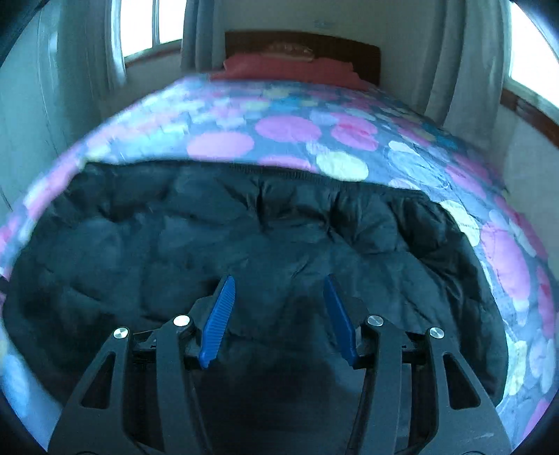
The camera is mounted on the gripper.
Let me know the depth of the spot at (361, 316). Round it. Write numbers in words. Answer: Eight centimetres
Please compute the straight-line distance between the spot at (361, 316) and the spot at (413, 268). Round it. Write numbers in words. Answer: Thirteen centimetres
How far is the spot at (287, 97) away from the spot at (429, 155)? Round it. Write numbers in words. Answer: Fifty-three centimetres
